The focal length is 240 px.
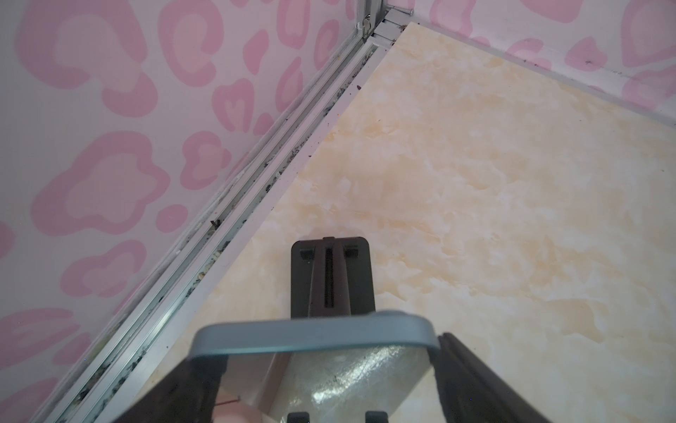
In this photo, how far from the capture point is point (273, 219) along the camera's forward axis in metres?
0.230

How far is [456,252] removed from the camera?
21.2cm

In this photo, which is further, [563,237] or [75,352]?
[75,352]

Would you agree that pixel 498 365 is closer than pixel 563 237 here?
Yes

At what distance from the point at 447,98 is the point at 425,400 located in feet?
0.896

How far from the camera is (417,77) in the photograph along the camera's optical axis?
27.6 centimetres

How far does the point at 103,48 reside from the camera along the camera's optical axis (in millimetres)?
145

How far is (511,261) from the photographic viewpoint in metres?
0.207

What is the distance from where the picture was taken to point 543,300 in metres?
0.196

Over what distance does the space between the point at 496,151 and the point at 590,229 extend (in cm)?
10.0

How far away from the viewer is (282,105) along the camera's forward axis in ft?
1.022

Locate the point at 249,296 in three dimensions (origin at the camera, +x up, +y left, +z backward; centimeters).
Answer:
(-7.0, 7.0, -20.9)

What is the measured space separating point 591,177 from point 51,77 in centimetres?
42.1

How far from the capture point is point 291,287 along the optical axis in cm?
19.2

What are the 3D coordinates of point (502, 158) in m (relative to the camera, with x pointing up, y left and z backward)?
(0.050, -0.175, -0.238)

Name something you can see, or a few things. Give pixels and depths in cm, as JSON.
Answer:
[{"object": "black phone stand", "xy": [331, 277], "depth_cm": 16.6}]

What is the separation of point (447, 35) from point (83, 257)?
451 mm

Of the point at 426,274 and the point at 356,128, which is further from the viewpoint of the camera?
the point at 356,128
